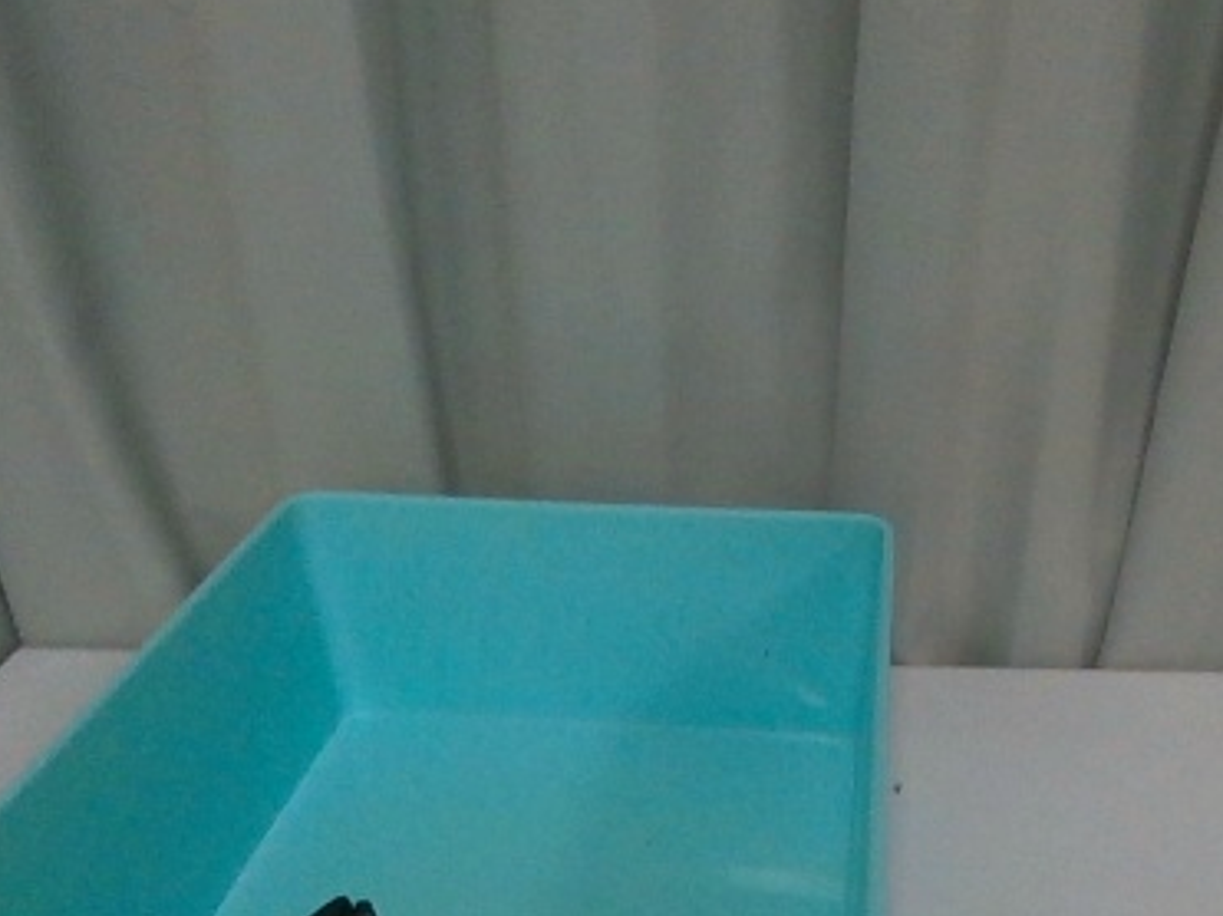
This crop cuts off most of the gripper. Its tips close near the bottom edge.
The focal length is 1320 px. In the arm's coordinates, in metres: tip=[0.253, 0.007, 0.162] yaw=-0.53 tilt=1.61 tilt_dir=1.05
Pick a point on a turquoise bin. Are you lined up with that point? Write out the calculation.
Turquoise bin: at (571, 736)
Where the gripper would land if lowered straight down: below the picture
Offset right in the picture ~ -0.084 m
Offset up in the picture ~ 0.368 m
Picture right, in the arm's axes = (cos(yaw), sin(yaw)) = (cos(-0.53), sin(-0.53)) = (0.863, -0.506)
Picture up, in the arm's axes = (-sin(yaw), cos(yaw)) = (0.506, 0.863)
Move = offset right * picture right + offset up * picture up = -0.084 * (0.863, -0.506) + 0.368 * (0.506, 0.863) = (0.114, 0.360) m
Goal = tip + move = (0.253, 0.007) + (0.114, 0.360) = (0.367, 0.367) m
Length of the move = sqrt(0.114**2 + 0.360**2) = 0.378 m
Lined up (within 0.02 m)? 0.378 >= 0.02, so no
